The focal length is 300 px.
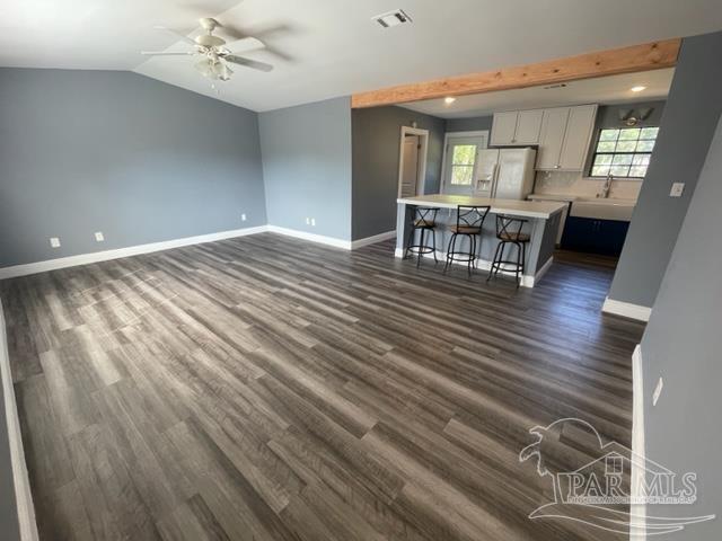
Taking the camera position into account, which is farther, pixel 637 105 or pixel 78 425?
pixel 637 105

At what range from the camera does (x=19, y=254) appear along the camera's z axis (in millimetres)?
4086

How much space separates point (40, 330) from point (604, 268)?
279 inches

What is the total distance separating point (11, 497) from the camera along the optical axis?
1.15 metres

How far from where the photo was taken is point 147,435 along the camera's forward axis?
68.2 inches

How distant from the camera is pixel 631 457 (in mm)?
1636

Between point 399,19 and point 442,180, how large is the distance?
526 centimetres

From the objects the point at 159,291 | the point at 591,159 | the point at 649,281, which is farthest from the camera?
the point at 591,159

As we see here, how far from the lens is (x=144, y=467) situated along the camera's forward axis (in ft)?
5.08

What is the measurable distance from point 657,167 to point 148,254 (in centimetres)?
693

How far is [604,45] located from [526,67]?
2.15 feet

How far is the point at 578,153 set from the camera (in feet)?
17.7

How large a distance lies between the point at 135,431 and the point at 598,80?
19.6ft

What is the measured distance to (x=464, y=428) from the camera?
5.86ft

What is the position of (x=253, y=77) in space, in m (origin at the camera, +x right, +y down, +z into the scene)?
(-1.61, -2.89, 4.43)

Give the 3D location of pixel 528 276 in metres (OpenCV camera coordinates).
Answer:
(2.20, 0.08, 3.90)

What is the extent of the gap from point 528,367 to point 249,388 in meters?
2.11

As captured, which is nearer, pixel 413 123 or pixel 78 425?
pixel 78 425

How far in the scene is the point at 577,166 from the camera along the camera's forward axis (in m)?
5.46

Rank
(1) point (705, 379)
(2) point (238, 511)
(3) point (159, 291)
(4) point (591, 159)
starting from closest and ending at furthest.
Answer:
(1) point (705, 379) → (2) point (238, 511) → (3) point (159, 291) → (4) point (591, 159)

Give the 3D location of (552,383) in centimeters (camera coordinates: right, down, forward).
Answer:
(140, 83, 217)

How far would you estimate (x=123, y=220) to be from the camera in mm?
4879

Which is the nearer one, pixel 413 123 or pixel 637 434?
pixel 637 434
